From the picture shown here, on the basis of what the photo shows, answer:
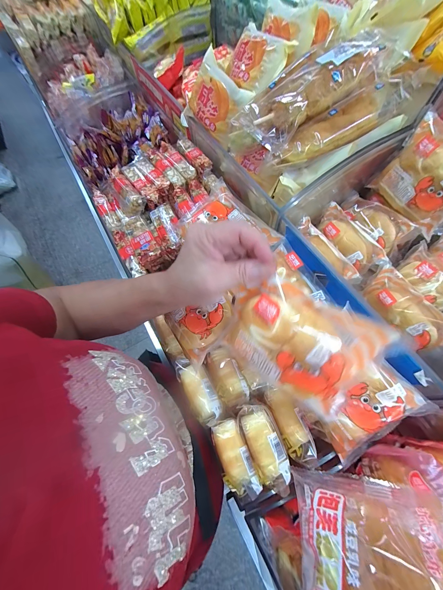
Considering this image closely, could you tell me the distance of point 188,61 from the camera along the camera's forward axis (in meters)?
0.638

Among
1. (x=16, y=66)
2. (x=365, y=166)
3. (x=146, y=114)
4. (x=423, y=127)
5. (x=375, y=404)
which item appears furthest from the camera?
(x=16, y=66)

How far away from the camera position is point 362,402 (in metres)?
0.249

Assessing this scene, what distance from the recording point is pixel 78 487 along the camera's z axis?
0.523 feet

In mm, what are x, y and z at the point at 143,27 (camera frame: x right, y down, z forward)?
(-189, -652, 584)

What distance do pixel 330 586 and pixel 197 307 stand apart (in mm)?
239

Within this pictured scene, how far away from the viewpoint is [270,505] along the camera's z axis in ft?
0.918

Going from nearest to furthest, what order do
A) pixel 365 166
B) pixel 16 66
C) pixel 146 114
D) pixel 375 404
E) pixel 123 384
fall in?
pixel 123 384 < pixel 375 404 < pixel 365 166 < pixel 146 114 < pixel 16 66

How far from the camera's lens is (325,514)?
0.511ft

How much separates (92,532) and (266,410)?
0.203 m

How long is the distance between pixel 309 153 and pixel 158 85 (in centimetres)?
45.0

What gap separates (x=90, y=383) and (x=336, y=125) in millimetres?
402

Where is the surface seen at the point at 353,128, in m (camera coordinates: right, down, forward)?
(0.166, -0.210, 0.301)

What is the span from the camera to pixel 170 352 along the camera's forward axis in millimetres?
334

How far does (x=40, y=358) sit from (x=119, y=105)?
770mm

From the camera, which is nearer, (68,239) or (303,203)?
(303,203)

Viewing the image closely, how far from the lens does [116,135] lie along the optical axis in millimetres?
629

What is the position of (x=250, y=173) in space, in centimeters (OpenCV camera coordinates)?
(4.8, -19.9, 39.4)

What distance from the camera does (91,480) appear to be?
6.54 inches

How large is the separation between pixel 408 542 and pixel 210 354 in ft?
0.834

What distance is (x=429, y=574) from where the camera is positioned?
0.387 ft

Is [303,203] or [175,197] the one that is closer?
[303,203]

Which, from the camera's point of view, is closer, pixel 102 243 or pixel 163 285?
pixel 163 285
